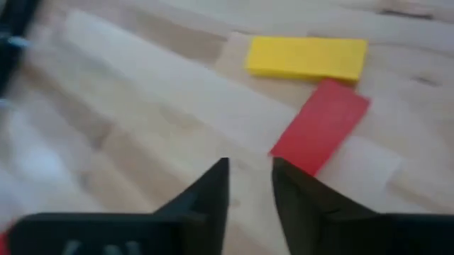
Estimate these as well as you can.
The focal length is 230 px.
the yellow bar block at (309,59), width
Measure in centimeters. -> 2.7 cm
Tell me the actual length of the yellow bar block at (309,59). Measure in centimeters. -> 7.6 cm
